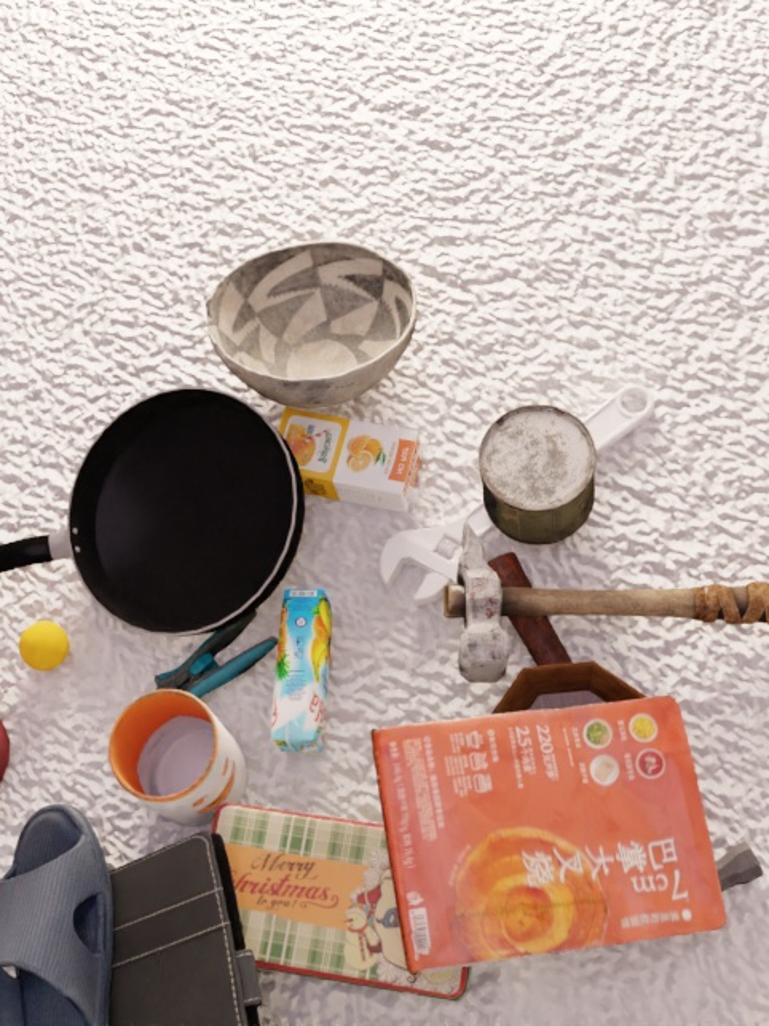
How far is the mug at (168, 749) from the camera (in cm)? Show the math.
Edge pixels: (128, 704), (220, 807)
Real size ≈ 10.3 cm
Apparent size = √((220 − 128)² + (807 − 704)²) = 138 px
Focal length ≈ 1460 px
Distance from the camera = focal length × real size / apparent size = 1460 × 10.3 / 138 = 109.0 cm
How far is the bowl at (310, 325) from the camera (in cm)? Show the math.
Edge pixels: (206, 316), (416, 316)
Real size ≈ 17.7 cm
Apparent size = 416 − 206 = 210 px
Distance from the camera = focal length × real size / apparent size = 1460 × 17.7 / 210 = 123.1 cm
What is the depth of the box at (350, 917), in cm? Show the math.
Edge pixels: (217, 814), (464, 991)
Real size ≈ 22.0 cm
Apparent size = √((464 − 217)² + (991 − 814)²) = 304 px
Distance from the camera = focal length × real size / apparent size = 1460 × 22.0 / 304 = 105.7 cm
